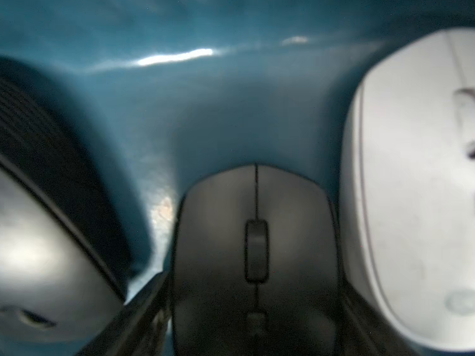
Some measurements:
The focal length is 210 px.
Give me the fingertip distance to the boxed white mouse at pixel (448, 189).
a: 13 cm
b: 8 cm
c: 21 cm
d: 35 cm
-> b: 8 cm
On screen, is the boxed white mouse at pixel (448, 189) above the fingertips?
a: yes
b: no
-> a: yes
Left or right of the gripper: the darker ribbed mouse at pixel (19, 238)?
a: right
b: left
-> b: left
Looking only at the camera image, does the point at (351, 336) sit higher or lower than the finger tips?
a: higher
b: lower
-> b: lower
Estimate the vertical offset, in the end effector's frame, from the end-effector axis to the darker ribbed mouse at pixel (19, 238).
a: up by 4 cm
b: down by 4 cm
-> a: up by 4 cm
